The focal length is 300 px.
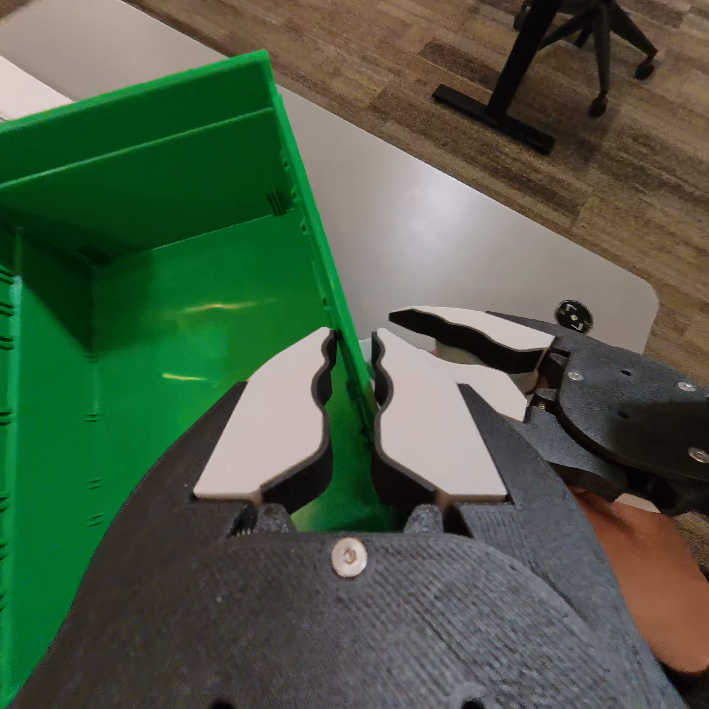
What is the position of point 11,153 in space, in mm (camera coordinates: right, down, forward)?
(-198, -116, 172)

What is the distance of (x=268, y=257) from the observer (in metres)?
0.254

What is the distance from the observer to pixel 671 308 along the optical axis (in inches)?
42.76

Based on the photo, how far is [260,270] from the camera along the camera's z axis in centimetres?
25.1

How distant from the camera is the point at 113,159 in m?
0.190

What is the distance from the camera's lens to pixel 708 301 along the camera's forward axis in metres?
1.100

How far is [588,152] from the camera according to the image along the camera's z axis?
50.27 inches

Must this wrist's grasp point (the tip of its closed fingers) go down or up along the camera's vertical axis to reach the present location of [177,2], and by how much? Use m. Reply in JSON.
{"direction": "up", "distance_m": 1.681}

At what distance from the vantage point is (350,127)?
0.319m

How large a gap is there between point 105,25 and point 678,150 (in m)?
2.024

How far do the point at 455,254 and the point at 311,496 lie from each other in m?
0.265

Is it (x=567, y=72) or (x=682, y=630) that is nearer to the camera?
(x=682, y=630)

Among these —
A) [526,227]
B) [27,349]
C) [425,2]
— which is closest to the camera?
[27,349]

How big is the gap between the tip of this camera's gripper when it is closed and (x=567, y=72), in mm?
2095

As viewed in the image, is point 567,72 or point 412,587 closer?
point 412,587

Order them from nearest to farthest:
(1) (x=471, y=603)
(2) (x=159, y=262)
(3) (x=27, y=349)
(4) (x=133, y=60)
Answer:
(1) (x=471, y=603) → (3) (x=27, y=349) → (2) (x=159, y=262) → (4) (x=133, y=60)

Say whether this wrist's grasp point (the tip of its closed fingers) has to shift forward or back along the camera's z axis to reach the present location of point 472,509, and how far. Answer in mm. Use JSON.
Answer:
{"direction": "back", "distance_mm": 83}

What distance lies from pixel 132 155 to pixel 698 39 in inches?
108.84

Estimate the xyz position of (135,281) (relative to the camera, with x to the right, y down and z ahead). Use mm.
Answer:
(-184, -62, 251)

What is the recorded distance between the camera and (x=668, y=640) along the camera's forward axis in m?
0.113

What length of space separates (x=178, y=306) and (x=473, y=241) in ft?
0.888

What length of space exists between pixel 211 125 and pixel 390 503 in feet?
0.782

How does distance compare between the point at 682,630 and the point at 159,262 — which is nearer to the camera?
the point at 682,630

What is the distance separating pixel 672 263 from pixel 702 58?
4.230ft

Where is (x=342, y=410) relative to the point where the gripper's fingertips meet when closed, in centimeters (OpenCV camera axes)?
(-0.7, 5.0, 7.2)

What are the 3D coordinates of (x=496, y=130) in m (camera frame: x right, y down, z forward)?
(0.616, -0.969, 1.287)

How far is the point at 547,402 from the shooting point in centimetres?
12.3
